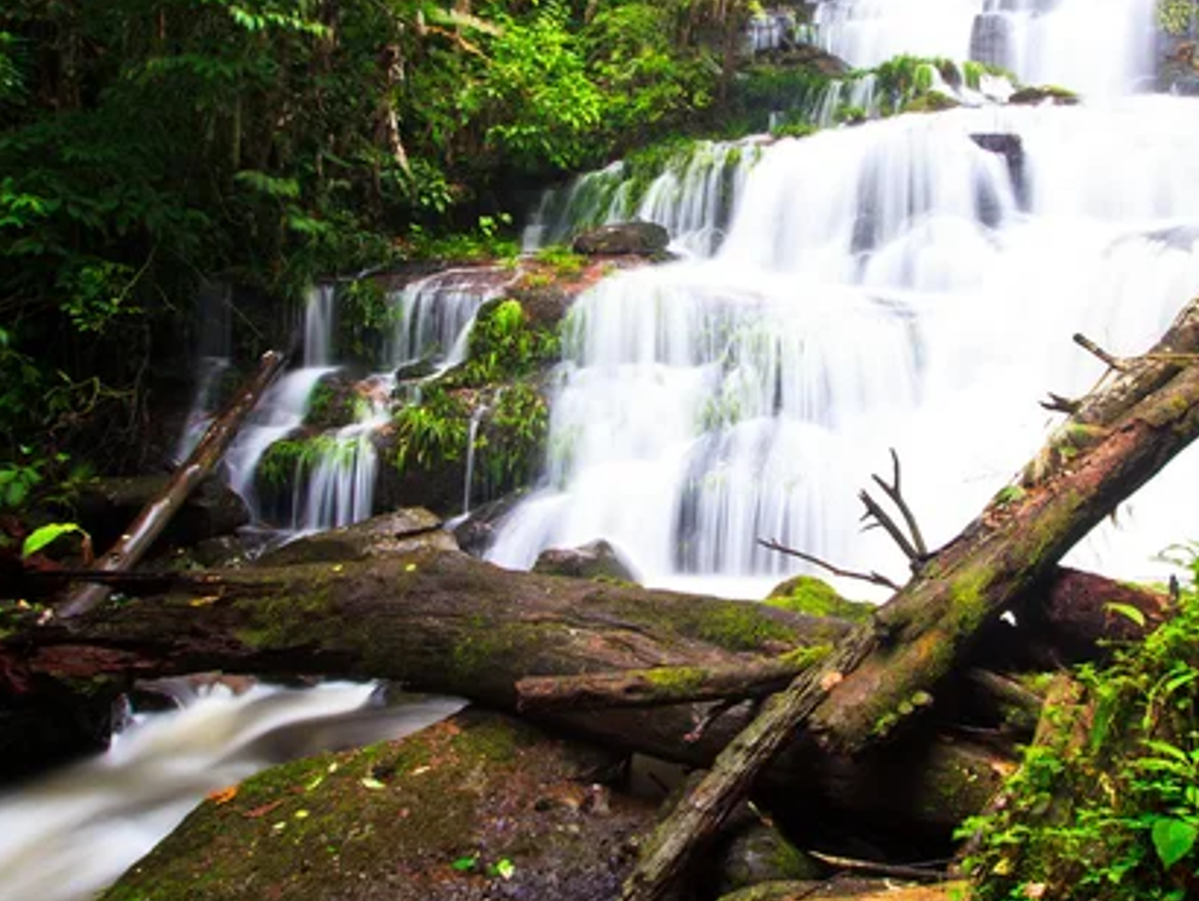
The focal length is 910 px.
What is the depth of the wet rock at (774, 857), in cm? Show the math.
Endpoints: (716, 879), (815, 864)
Actual size: about 31.2 cm
Size in the image = sqrt((815 - 716)^2 + (879 - 864)^2) = 100 px
Distance from the camera = focal length * actual size / size in the image = 910 * 31.2 / 100 = 283.9 cm
